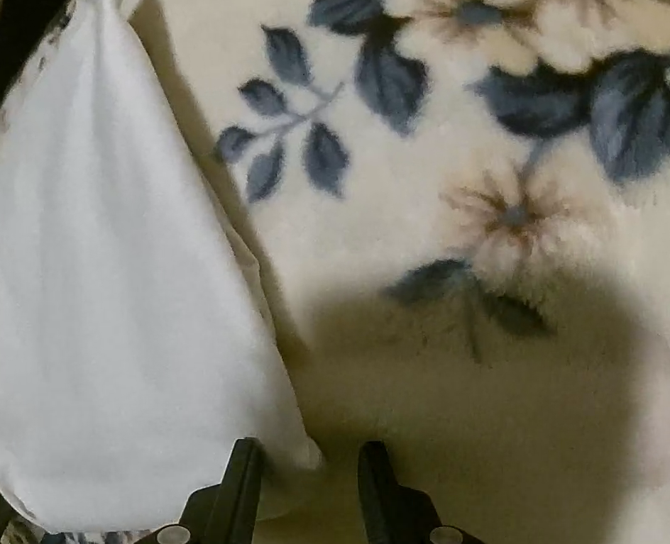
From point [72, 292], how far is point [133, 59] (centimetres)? approx 10.1 centimetres
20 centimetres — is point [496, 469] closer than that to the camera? yep
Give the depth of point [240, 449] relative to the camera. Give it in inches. It's 4.8 inches away.
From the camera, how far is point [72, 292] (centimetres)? Maybe 16.5 centimetres.
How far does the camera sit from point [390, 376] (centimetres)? I'd estimate 11.6 centimetres.
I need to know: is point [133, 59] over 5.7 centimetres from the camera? yep
